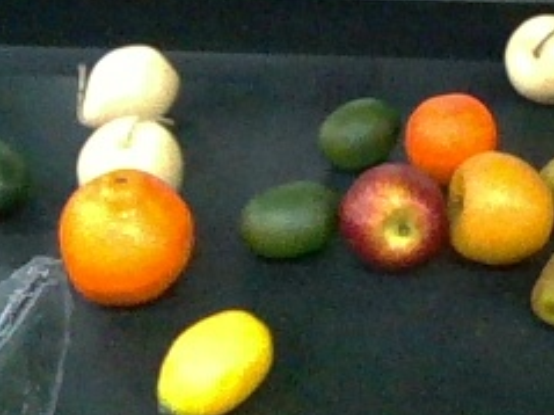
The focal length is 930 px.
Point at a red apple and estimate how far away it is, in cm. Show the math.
Position in the image: (395, 221)
Edge pixels: (339, 216), (446, 216)
Size in the image = 446 - 339 = 107 px
True size ≈ 8.1 cm
Depth = focal length × true size / size in the image = 930 × 8.1 / 107 = 70.4 cm
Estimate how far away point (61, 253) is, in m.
0.680
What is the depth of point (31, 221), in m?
0.774
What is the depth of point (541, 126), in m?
0.879
